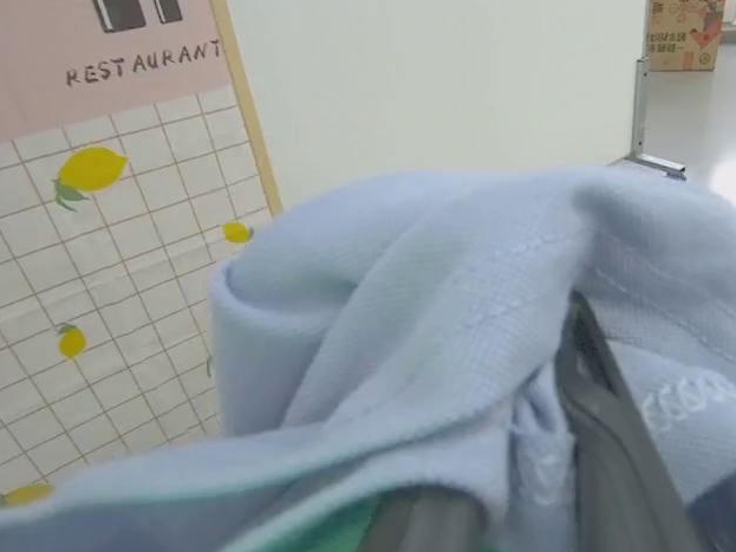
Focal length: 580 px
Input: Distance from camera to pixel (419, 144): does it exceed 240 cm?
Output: no
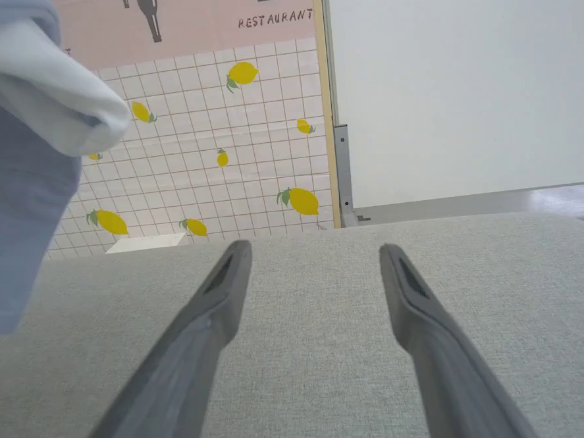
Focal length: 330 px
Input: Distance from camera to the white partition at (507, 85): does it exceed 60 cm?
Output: yes
